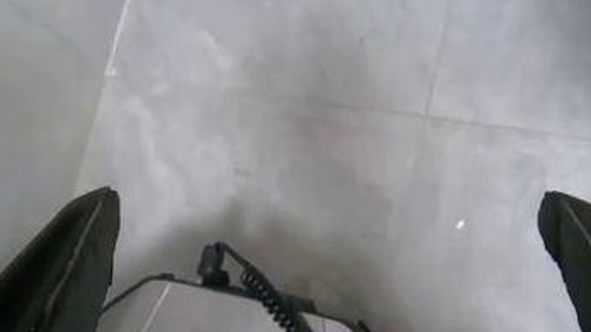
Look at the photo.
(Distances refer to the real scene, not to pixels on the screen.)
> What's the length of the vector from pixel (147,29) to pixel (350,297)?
about 57.4cm
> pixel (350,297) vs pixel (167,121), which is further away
pixel (167,121)
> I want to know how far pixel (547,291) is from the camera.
about 70.3cm
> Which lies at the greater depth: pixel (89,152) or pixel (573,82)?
pixel (89,152)
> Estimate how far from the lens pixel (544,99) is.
about 77.2cm
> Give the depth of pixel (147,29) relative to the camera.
about 99.2cm
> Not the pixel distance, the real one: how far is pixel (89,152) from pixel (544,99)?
about 72.1cm
